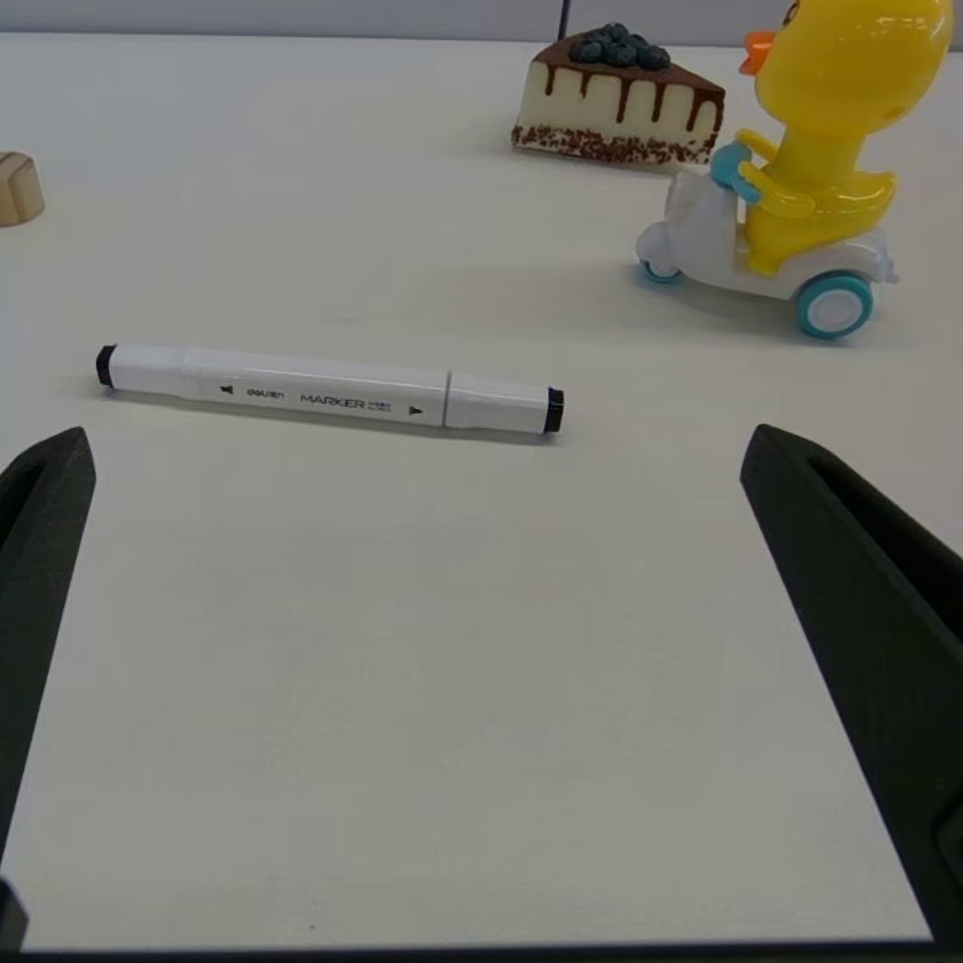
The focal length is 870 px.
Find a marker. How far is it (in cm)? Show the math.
Pixel: (325, 389)
Edge pixels: (95, 364), (563, 414)
Span in pixels = sqrt((563 - 95)^2 + (414 - 364)^2) = 471 px
True span ≈ 15.5 cm
Depth = focal length * true span / span in pixels = 870 * 15.5 / 471 = 28.6 cm
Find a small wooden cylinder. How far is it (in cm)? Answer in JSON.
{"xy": [3, 189], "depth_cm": 37.0}
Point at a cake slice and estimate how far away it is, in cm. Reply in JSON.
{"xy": [618, 96], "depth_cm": 40.4}
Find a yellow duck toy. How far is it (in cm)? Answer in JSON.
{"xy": [800, 189], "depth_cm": 29.4}
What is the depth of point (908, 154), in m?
0.45
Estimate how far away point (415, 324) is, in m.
0.33
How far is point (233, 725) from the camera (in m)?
0.20
